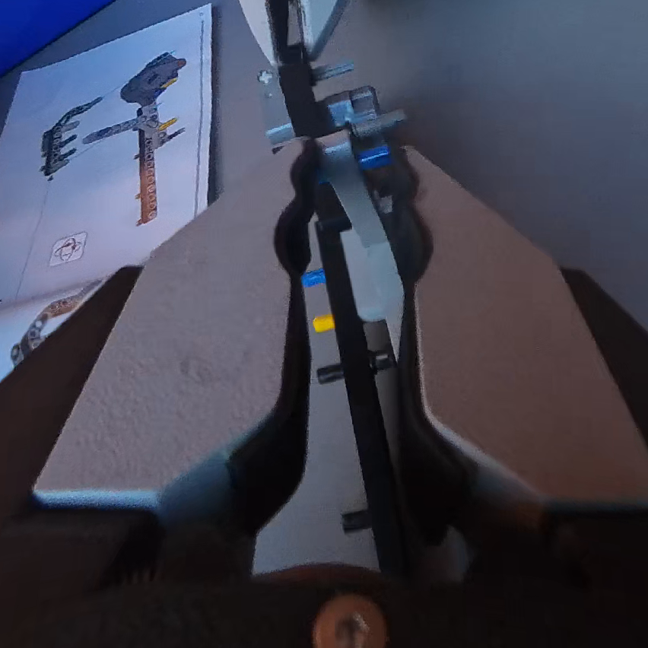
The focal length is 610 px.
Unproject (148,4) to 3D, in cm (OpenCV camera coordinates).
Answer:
(-11.2, -20.5, 36.7)

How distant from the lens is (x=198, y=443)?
0.07m

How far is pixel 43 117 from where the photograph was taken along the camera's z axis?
33.4cm

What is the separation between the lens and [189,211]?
259 mm

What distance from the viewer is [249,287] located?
92 mm

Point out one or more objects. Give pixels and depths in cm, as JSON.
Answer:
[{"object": "long black beam", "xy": [366, 427], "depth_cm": 16.0}, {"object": "grey angled beam", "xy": [370, 229], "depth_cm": 15.9}]

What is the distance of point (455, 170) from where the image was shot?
0.755 feet

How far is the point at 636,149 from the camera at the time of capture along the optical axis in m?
0.21

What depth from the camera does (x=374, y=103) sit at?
16.4cm

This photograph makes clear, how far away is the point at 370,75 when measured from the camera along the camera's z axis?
0.27 meters
